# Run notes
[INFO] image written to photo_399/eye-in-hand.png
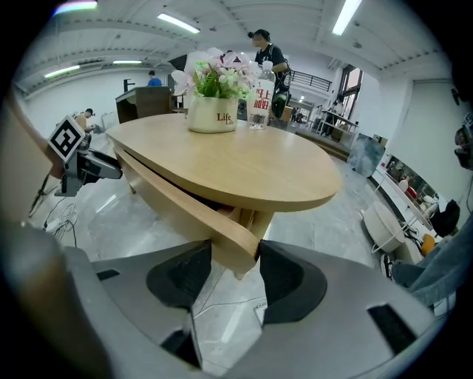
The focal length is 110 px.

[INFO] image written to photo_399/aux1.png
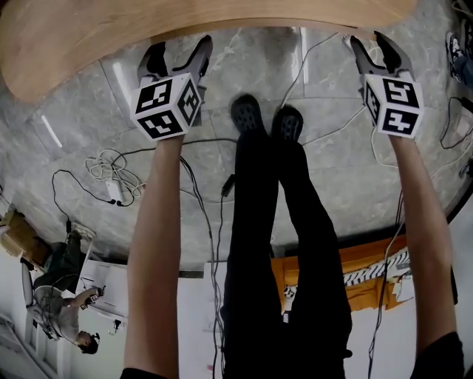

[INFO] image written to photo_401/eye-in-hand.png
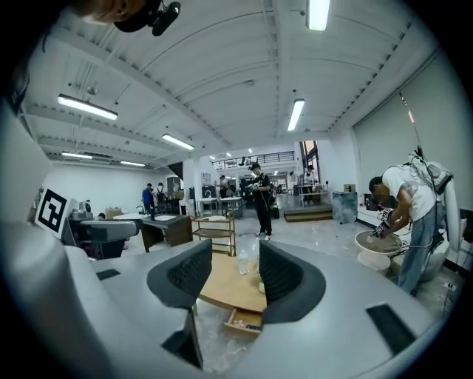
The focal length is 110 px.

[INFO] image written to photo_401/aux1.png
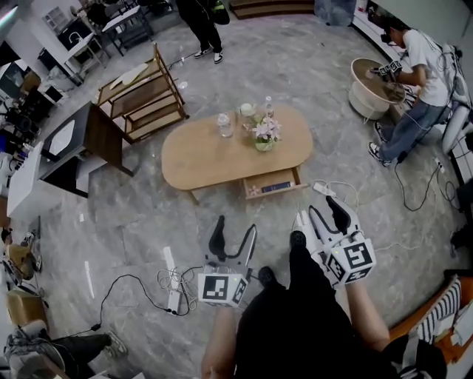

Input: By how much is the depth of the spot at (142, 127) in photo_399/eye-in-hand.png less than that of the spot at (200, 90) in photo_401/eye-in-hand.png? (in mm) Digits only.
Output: 1232
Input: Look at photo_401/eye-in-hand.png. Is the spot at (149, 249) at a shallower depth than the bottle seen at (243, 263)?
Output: No
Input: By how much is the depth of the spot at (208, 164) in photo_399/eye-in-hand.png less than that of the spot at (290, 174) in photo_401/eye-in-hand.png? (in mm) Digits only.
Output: 4648
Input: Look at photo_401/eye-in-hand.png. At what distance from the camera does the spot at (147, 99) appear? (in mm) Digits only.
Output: 1397
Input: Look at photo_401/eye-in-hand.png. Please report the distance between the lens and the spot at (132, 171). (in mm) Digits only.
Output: 4090
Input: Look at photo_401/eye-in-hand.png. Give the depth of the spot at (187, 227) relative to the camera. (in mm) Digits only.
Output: 1594
